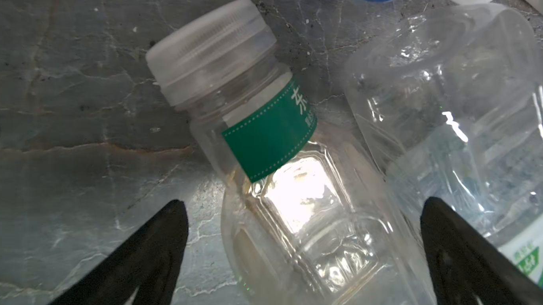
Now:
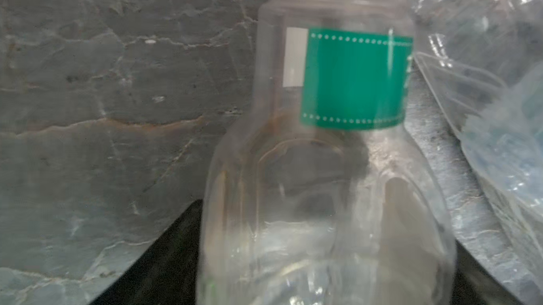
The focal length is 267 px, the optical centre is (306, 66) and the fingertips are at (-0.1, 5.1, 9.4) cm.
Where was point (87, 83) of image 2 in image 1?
[96, 112]
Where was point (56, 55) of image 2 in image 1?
[74, 87]
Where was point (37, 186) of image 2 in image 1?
[30, 199]
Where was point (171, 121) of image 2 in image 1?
[163, 149]
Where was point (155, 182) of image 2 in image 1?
[139, 201]
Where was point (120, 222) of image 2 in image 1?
[102, 235]
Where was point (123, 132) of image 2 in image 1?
[120, 155]
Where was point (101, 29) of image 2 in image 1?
[118, 70]
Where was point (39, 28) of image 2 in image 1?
[65, 64]
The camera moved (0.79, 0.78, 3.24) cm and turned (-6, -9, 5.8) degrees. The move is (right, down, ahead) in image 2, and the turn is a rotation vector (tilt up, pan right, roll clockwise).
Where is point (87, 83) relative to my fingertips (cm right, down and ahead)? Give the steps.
Same point in image 1: (96, 112)
Lens distortion: small
With the camera's turn undone = (96, 112) rotated by (6, 9, -5.8) degrees = (163, 97)
Parallax in x = 163 - 87 = 76 px
Pixels from centre = 163 - 306 = -143 px
Depth = (focal length × move right - pixels from centre × move ahead) / parallax = (267 × 0.79 - (-143) × 3.24) / 76 = (210.93 - (-463.32)) / 76 = 674.25 / 76 = 8.9 cm
Right of the camera = (x - centre x) × depth / focal length = (87 - 306) × 8.9 / 267 = -7.3 cm
Down from the camera = (y - centre y) × depth / focal length = (83 - 66) × 8.9 / 267 = 0.6 cm
From the fingertips = (right, down, depth) - fingertips = (-7.3, 0.6, 8.9) - (-0.1, 5.1, 9.4) = (-7.2, -4.5, -0.5) cm
Between the fingers? no
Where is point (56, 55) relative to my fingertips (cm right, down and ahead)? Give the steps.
Same point in image 1: (74, 87)
Lens distortion: small
With the camera's turn undone = (74, 87) rotated by (6, 9, -5.8) degrees = (142, 77)
Parallax in x = 142 - 56 = 86 px
Pixels from centre = 142 - 306 = -164 px
Depth = (focal length × move right - pixels from centre × move ahead) / parallax = (267 × 0.79 - (-164) × 3.24) / 86 = (210.93 - (-531.36)) / 86 = 742.29 / 86 = 8.6 cm
Right of the camera = (x - centre x) × depth / focal length = (56 - 306) × 8.6 / 267 = -8.1 cm
Down from the camera = (y - centre y) × depth / focal length = (55 - 66) × 8.6 / 267 = -0.4 cm
From the fingertips = (right, down, depth) - fingertips = (-8.1, -0.4, 8.6) - (-0.1, 5.1, 9.4) = (-8.0, -5.5, -0.8) cm
Between the fingers? no
